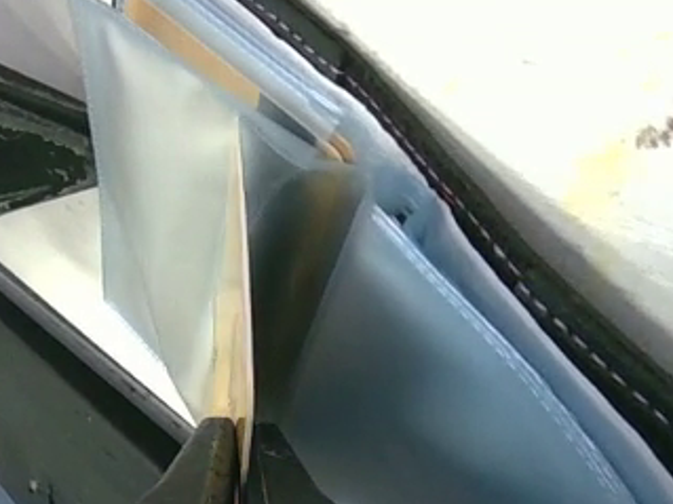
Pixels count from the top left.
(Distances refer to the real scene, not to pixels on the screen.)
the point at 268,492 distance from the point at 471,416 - 33 mm
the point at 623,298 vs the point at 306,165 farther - the point at 306,165
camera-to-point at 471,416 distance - 119 mm
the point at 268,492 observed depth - 102 mm
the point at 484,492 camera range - 122 mm
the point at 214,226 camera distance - 153 mm
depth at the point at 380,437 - 137 mm
